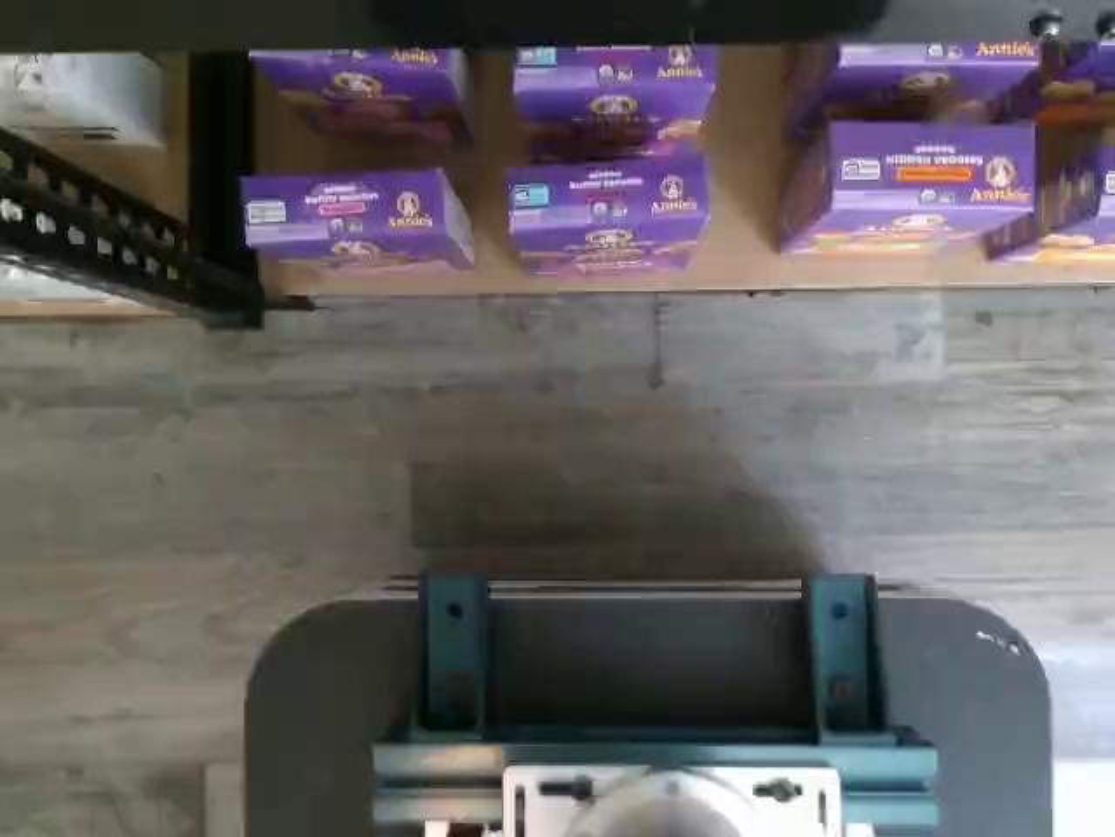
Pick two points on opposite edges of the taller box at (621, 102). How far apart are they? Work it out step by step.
Physical size ≈ 13.8 cm
Endpoints: (518, 105), (708, 101)
Size in pixels = √((708 - 518)² + (105 - 101)²) = 190 px
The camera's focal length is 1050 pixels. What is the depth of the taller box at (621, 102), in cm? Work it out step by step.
Depth = focal length · physical size / size in pixels = 1050 · 13.8 / 190 = 76.3 cm
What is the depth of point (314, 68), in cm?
78.1
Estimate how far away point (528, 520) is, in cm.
101.9
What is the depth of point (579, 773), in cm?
59.8
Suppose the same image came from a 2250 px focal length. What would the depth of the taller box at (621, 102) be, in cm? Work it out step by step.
Depth = focal length · physical size / size in pixels = 2250 · 13.8 / 190 = 163.4 cm
